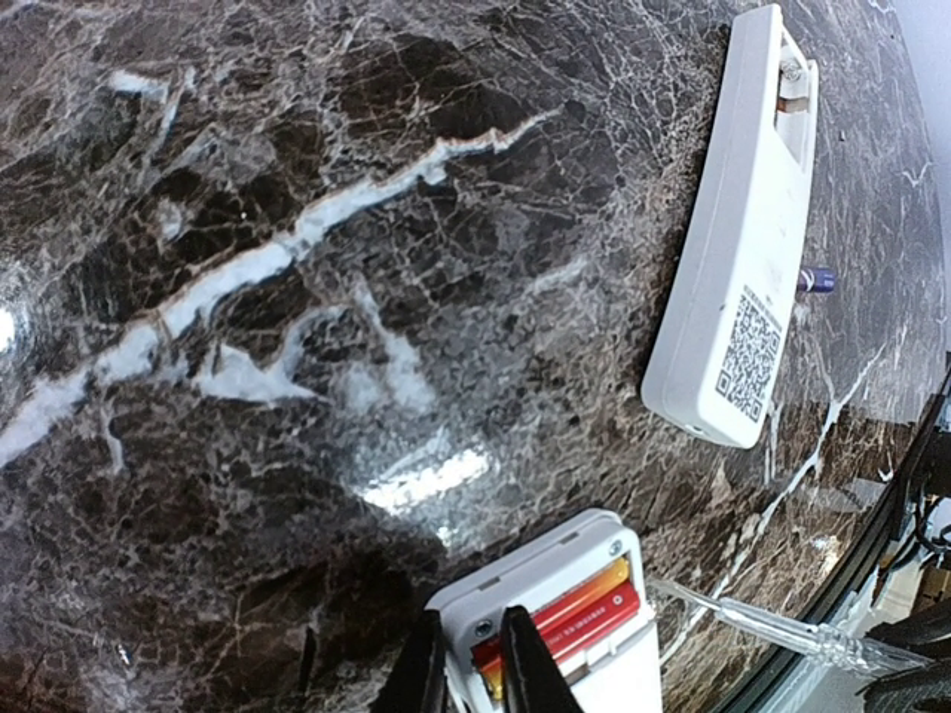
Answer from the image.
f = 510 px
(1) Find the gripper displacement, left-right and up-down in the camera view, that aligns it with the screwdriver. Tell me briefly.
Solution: Move 94 mm right and 23 mm down to align with the screwdriver.
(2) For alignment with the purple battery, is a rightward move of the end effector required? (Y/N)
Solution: Y
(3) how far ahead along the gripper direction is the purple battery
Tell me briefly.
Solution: Roughly 92 mm ahead of the tips.
